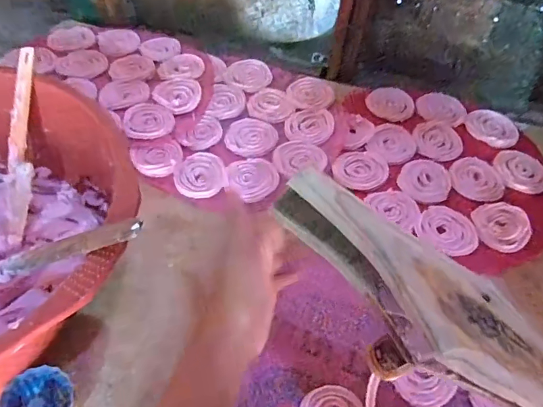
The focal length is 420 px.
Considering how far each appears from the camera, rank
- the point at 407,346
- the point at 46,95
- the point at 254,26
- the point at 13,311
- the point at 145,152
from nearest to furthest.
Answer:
the point at 407,346
the point at 13,311
the point at 46,95
the point at 145,152
the point at 254,26

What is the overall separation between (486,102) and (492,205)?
404 mm

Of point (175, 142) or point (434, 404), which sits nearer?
point (434, 404)

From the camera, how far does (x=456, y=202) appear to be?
0.587 metres

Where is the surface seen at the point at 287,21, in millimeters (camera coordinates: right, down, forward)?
(32, -369, 855)

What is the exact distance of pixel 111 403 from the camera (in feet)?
1.370

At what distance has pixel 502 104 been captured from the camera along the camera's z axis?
0.893m

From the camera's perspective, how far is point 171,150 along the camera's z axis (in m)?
0.609

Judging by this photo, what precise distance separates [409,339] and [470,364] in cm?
4.0

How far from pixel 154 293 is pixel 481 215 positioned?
1.415 ft

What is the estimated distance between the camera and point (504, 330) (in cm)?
26.8

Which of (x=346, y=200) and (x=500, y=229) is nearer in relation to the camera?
(x=346, y=200)

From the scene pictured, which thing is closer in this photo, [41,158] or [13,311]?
[13,311]

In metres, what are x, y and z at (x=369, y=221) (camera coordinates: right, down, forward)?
(0.067, 0.012, 0.290)

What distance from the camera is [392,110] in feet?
2.317

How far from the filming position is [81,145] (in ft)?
1.630

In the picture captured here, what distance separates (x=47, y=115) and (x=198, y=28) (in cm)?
52.2

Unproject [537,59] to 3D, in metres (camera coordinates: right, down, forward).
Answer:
(0.516, -0.279, 0.833)

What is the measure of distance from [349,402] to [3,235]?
0.409m

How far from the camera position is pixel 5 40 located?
101.9 cm

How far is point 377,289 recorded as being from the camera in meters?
0.306

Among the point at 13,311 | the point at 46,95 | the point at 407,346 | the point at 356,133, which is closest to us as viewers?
the point at 407,346

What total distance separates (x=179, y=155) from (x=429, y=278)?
419mm
